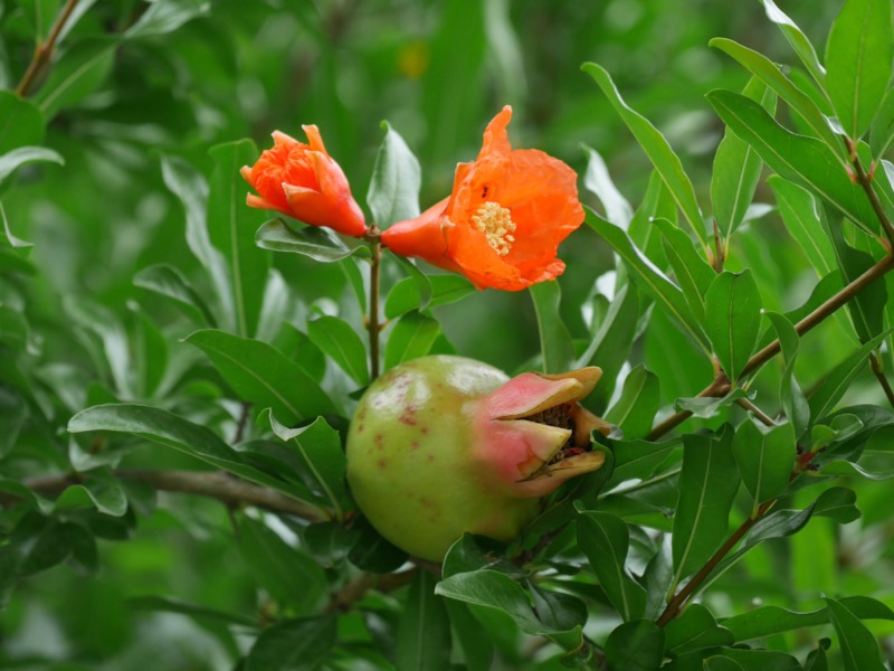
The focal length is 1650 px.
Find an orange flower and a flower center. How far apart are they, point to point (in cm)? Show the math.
Orange flower: pixel (496, 217), depth ≈ 44.9 cm
Flower center: pixel (495, 226), depth ≈ 44.9 cm
Offset across the image ≈ 0.2 cm
Depth offset = 44.9 - 44.9 = 0.0 cm
Straight-line distance = √(offset across the image² + depth offset²) = √(0.2² + 0.0²) = 0.2 cm
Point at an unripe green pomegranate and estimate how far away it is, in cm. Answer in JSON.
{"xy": [466, 450], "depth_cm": 43.2}
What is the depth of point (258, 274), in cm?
52.1
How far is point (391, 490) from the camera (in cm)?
43.8
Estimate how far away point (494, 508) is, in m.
0.44
